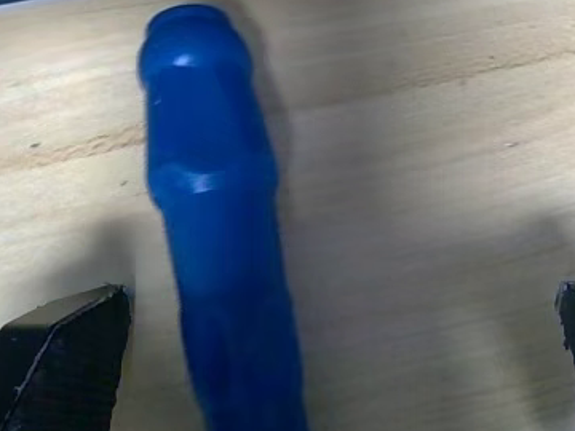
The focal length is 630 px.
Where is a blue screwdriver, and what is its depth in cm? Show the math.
Position in the image: (213, 174)
Edge pixels: (181, 327), (292, 308)
Span in pixels = √((292 − 181)² + (327 − 308)²) = 113 px
Actual span ≈ 1.7 cm
Distance from the camera = focal length × actual span ÷ span in pixels = 630 × 1.7 ÷ 113 = 9.5 cm
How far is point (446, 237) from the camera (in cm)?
11.8
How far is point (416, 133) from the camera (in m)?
0.123
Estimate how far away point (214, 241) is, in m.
0.097
